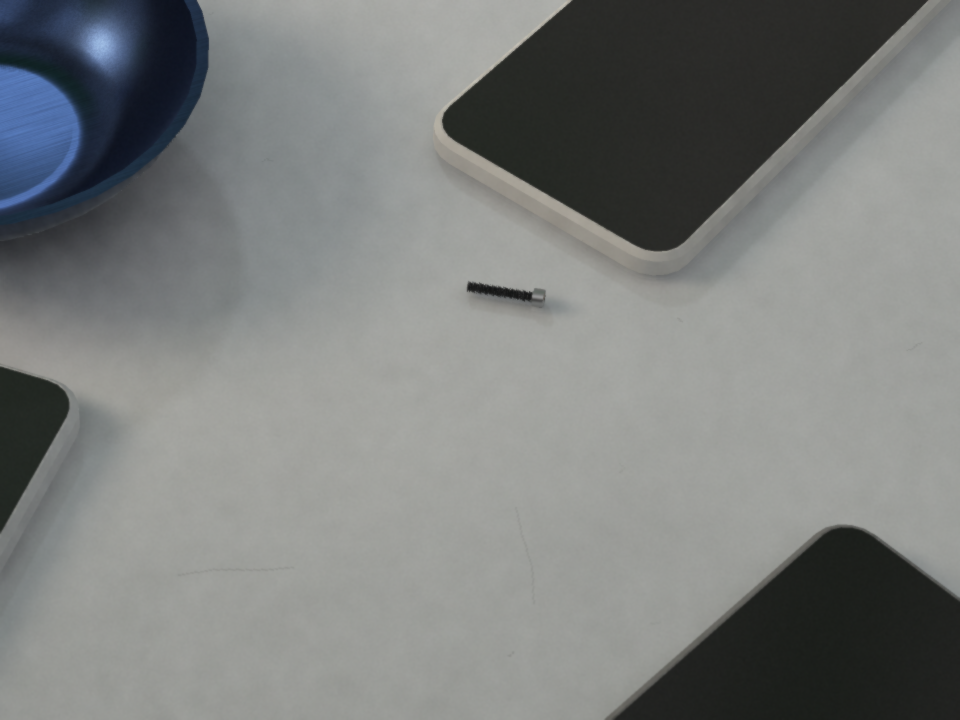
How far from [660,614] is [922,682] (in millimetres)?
59

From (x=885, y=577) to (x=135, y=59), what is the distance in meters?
0.234

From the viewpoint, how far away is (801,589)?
22.50 inches

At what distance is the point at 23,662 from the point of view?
0.557 metres

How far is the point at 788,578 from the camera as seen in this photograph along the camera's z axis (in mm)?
573

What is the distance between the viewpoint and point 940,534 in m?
0.594

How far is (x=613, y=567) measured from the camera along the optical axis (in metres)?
0.583

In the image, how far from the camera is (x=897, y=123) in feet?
2.240

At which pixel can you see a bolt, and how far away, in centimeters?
(509, 293), 63.1 centimeters

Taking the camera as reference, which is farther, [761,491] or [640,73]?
[640,73]

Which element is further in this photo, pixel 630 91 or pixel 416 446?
pixel 630 91

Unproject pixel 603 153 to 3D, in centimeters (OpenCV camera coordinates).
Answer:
(3.1, -5.2, 65.7)

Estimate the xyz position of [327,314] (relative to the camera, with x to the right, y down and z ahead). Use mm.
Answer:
(-37, -11, 627)

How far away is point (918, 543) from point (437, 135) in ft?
0.537

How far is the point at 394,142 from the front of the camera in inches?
26.26

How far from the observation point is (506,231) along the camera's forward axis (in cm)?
64.9

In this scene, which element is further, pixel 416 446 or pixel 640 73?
pixel 640 73
